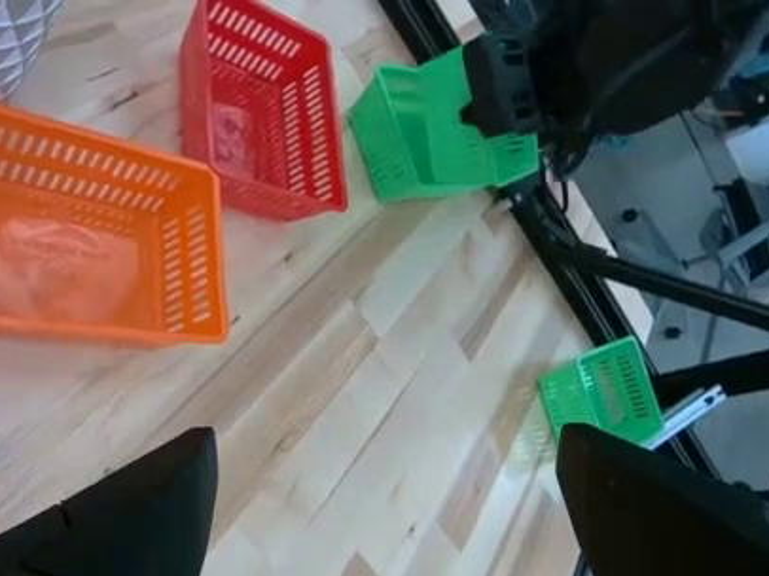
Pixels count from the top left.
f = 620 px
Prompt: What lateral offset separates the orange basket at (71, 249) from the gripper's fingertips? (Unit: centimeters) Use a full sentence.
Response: The lateral shift required before the jaws line up with the orange basket at (71, 249) is 16.7cm left.

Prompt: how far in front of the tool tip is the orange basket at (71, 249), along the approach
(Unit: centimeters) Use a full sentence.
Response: The fingertips would draw even with the orange basket at (71, 249) after a forward move of 26.8cm.

